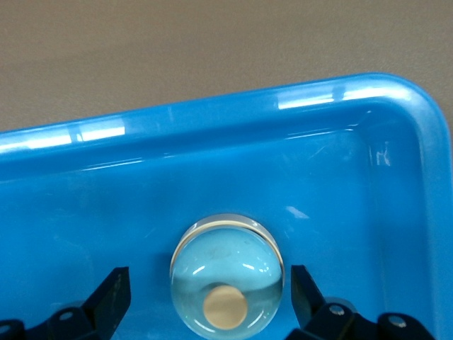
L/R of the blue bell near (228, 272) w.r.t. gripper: Right.
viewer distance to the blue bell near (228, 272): 13.0 cm.
